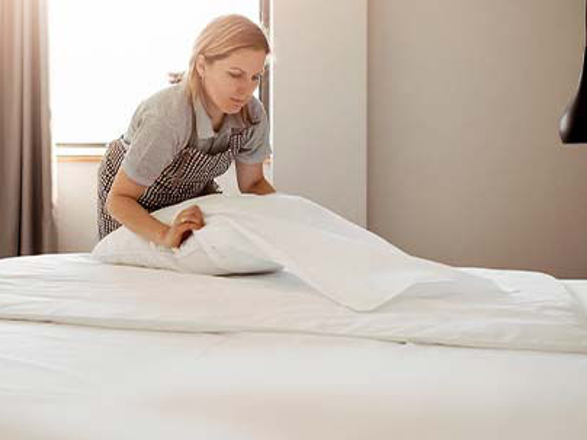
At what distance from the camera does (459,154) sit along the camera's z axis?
3.43 m

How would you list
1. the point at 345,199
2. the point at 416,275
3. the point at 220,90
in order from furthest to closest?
the point at 345,199 → the point at 220,90 → the point at 416,275

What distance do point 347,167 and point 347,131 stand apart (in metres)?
0.15

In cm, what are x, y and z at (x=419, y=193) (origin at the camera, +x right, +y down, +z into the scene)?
(54, -11, 346)

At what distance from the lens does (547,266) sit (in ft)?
11.2

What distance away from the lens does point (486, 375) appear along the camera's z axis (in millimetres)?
865

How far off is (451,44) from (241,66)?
186 centimetres

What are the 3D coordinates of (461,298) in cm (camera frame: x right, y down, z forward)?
(25, 12, 120)

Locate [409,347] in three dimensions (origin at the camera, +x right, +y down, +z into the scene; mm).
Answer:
(138, 153, 974)

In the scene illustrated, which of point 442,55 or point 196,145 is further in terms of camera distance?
point 442,55

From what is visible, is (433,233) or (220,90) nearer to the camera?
(220,90)

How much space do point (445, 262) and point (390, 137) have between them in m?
0.58

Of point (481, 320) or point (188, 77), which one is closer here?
point (481, 320)

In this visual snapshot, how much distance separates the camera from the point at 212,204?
1494 millimetres

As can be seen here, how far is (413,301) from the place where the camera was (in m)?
1.17

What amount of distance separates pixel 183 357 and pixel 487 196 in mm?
2688

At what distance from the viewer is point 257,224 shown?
1.37 m

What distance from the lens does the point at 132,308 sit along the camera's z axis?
3.59ft

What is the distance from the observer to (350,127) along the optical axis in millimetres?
3331

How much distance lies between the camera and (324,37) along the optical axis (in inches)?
130

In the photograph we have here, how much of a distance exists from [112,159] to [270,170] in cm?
138

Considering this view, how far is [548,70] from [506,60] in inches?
6.9

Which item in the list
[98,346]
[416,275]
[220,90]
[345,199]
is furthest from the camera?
[345,199]
